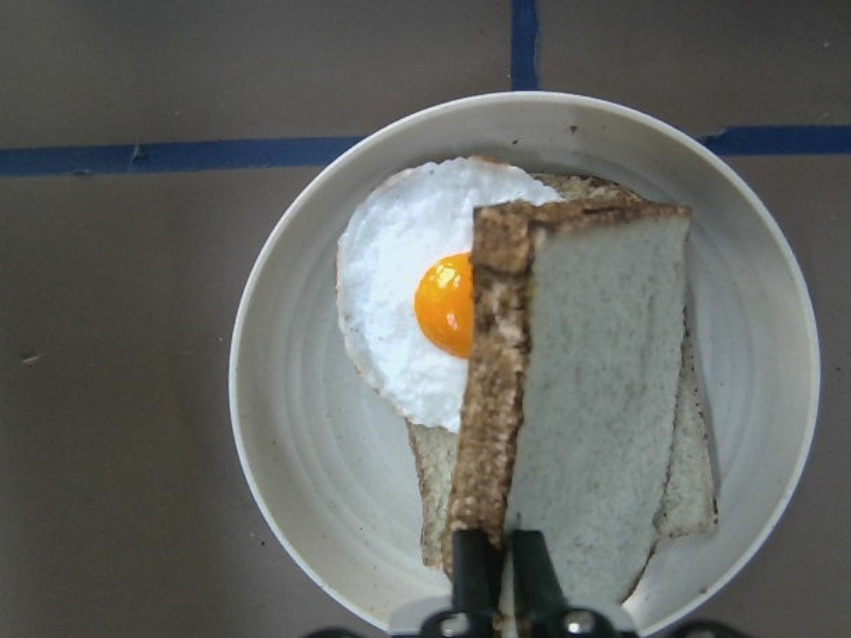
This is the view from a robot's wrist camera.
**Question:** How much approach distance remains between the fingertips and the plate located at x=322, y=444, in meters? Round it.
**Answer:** Looks like 0.08 m.

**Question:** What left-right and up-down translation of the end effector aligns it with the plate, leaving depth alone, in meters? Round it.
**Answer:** Translate 0.06 m left and 0.01 m up.

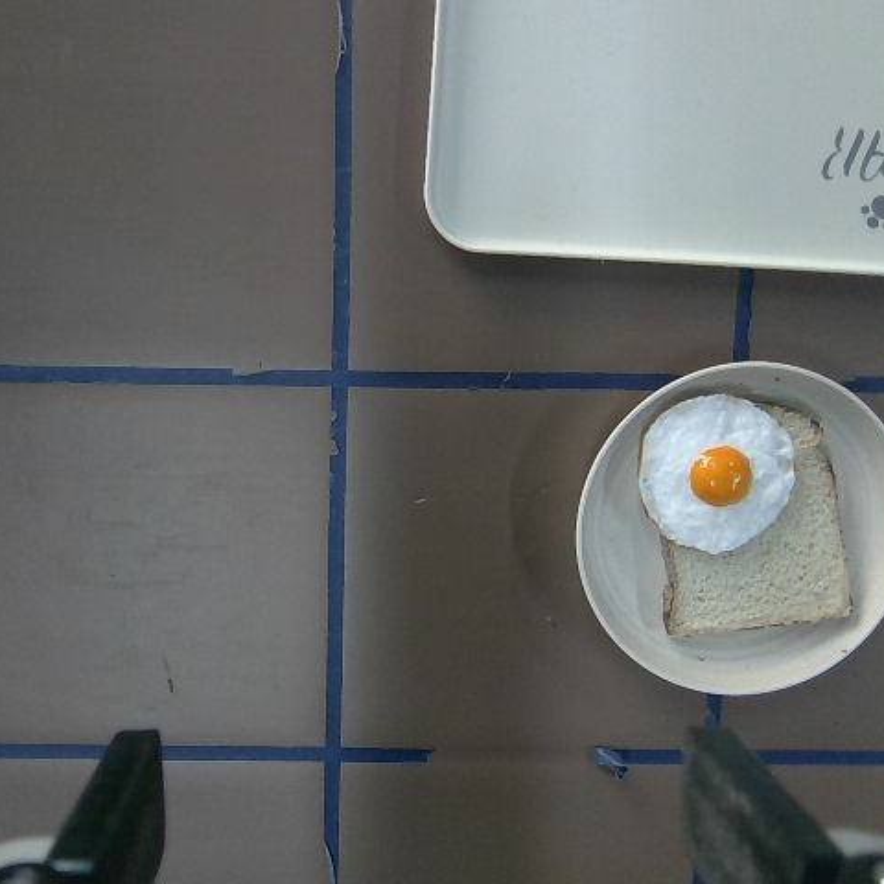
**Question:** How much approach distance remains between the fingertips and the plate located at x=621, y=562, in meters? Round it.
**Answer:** Looks like 0.36 m.

